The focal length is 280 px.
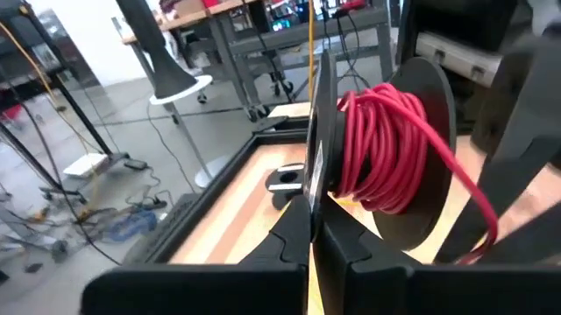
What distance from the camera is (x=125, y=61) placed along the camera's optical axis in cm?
515.0

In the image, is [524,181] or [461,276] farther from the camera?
[524,181]

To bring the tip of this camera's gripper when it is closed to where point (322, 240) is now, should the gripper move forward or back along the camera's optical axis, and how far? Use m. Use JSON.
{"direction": "back", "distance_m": 0.030}

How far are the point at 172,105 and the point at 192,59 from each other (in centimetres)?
193.9

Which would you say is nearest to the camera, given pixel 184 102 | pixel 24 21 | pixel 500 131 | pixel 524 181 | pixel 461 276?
pixel 461 276

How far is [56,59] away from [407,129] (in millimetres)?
2643

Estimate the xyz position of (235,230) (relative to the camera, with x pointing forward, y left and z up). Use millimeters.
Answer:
(382, 64, -95)

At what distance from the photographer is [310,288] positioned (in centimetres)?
27.8

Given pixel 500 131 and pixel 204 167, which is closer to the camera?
pixel 500 131

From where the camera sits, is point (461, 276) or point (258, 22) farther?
point (258, 22)

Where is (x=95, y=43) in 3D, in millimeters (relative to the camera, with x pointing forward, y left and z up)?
(4932, 3295, 2058)

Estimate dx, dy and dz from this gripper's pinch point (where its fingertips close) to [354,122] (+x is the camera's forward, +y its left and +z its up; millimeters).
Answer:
(-8, -15, 33)

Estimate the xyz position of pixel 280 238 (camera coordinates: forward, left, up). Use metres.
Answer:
(0.069, 0.001, -0.019)

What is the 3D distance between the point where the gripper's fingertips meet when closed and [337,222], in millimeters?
31

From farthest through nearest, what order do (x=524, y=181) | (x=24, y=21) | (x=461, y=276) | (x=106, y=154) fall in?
1. (x=106, y=154)
2. (x=24, y=21)
3. (x=524, y=181)
4. (x=461, y=276)

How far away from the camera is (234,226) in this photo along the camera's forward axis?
0.39 metres

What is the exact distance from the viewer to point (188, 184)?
2034 millimetres

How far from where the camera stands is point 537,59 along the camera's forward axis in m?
0.09

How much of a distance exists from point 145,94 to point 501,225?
502.9cm

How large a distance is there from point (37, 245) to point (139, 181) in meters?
0.76

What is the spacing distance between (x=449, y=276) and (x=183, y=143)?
2849mm

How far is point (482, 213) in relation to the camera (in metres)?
0.08

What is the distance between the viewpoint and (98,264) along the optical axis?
5.246ft

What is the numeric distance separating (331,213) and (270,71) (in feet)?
8.71

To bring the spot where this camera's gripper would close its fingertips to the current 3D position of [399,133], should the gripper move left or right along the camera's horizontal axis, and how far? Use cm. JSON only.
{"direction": "right", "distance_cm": 3.2}

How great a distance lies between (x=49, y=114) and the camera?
11.870ft

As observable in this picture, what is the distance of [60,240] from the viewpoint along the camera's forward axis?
187.9 centimetres
